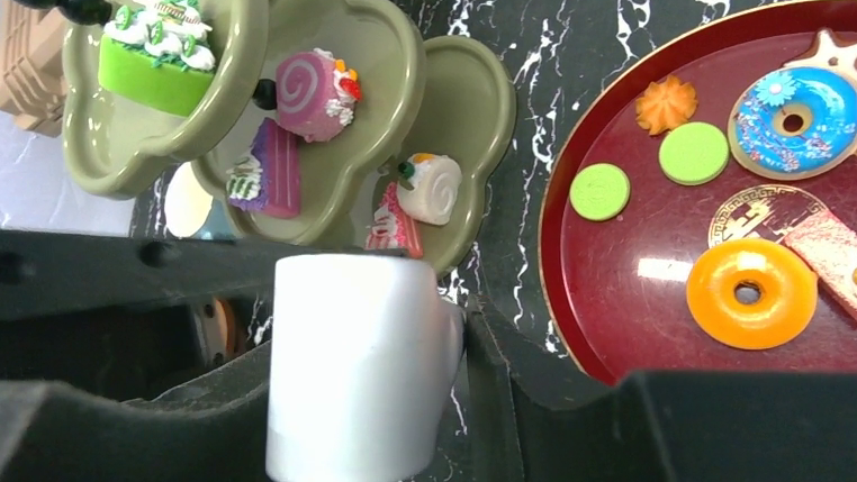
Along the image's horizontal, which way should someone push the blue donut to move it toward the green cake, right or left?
left
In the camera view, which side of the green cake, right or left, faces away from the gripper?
left
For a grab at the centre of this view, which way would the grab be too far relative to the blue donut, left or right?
left
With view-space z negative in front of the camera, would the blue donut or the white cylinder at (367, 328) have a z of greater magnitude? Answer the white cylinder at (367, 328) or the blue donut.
the blue donut
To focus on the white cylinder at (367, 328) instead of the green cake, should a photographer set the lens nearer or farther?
nearer
